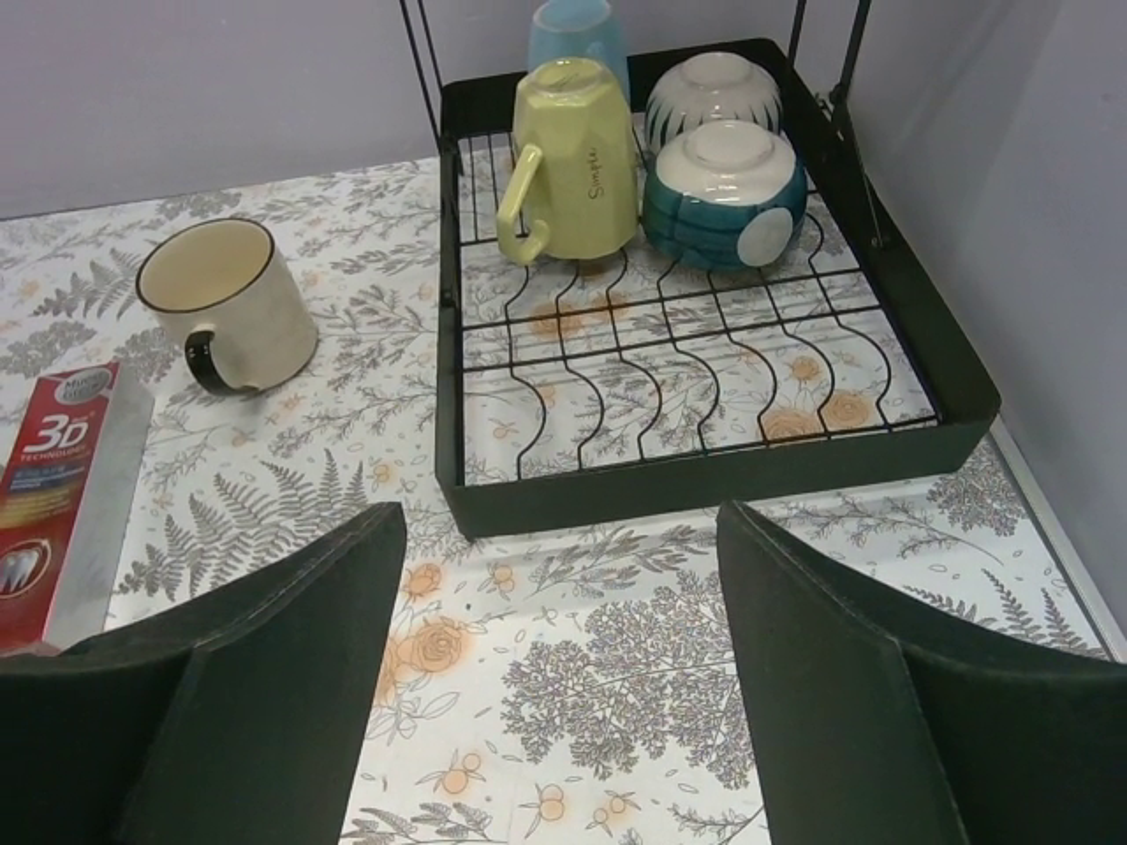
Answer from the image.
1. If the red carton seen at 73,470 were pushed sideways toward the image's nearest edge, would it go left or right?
left
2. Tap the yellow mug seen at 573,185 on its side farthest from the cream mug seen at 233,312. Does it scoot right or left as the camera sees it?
left
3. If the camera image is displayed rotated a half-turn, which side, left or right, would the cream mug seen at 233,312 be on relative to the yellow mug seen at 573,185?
right
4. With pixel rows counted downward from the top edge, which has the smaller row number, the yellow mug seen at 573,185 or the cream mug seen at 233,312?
the yellow mug
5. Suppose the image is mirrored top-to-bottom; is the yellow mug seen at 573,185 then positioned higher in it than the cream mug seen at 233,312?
no
